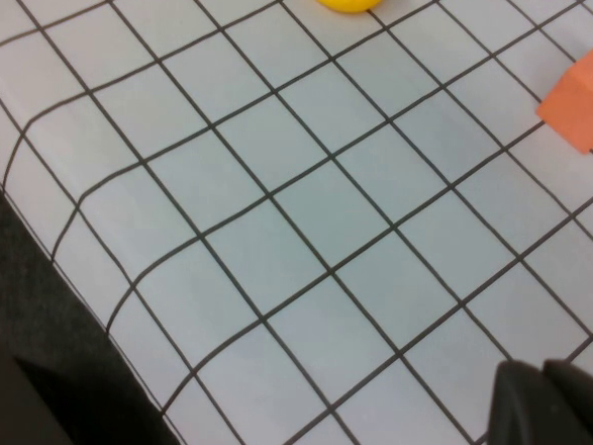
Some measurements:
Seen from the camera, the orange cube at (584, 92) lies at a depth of 12.4 in.
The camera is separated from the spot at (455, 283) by 11.6 in.
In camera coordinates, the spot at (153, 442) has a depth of 33.2 in.
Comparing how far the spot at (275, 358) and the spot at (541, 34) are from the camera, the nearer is the spot at (275, 358).
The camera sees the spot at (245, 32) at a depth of 13.6 in.
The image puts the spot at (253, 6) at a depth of 13.9 in.
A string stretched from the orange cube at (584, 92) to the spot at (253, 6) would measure 7.2 in.
